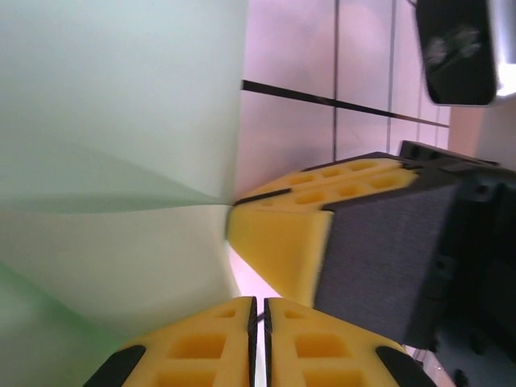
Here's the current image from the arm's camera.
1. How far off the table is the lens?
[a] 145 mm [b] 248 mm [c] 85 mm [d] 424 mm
[c] 85 mm
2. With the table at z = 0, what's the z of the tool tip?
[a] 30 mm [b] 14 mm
[a] 30 mm
